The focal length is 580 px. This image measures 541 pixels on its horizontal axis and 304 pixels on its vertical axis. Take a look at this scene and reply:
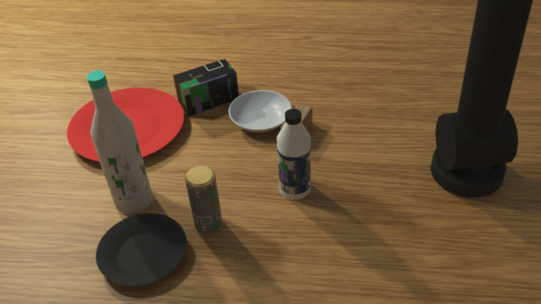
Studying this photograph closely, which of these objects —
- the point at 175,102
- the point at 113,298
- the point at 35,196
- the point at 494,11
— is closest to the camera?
the point at 494,11

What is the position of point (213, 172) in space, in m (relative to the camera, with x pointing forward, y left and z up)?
(1.017, 0.100, -0.035)

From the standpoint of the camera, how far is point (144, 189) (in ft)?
3.648

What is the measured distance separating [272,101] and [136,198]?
1.344 ft

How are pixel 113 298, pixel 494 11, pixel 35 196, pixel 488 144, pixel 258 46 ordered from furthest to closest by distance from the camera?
pixel 258 46 > pixel 35 196 > pixel 488 144 > pixel 113 298 > pixel 494 11

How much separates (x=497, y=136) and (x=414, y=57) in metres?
0.479

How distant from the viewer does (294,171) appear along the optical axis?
1084mm

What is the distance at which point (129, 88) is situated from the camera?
1.401m

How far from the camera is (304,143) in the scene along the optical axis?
105.1 centimetres

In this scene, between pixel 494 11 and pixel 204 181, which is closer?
pixel 494 11

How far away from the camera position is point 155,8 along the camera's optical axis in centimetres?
173.1

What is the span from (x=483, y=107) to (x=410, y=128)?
27.5cm

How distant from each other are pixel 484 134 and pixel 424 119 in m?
0.256

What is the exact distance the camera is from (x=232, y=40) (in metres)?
1.578

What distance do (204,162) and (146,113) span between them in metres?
0.227

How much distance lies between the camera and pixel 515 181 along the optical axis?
114.6cm

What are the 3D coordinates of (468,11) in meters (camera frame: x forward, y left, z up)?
(1.633, -0.558, 0.397)

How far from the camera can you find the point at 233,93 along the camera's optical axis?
1.367m

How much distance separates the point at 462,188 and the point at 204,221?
492mm

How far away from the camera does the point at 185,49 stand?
1.557m

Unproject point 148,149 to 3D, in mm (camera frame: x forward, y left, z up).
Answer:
(1246, 261, 6)
